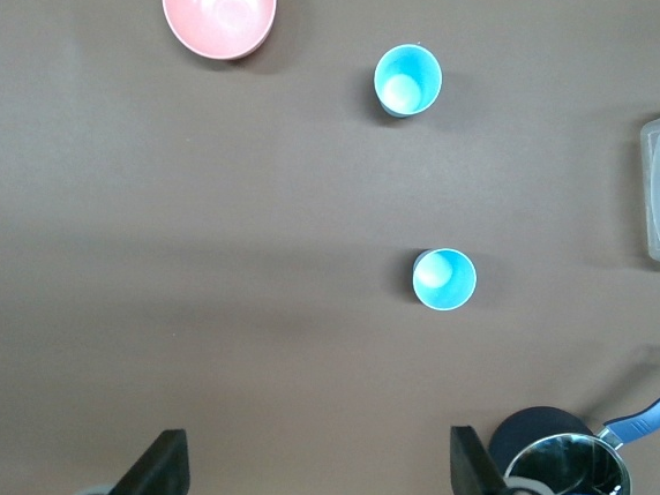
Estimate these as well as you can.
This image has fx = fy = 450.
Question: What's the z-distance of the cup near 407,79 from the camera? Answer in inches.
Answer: Around 22.7 inches

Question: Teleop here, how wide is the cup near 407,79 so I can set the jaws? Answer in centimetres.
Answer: Around 8.6 centimetres

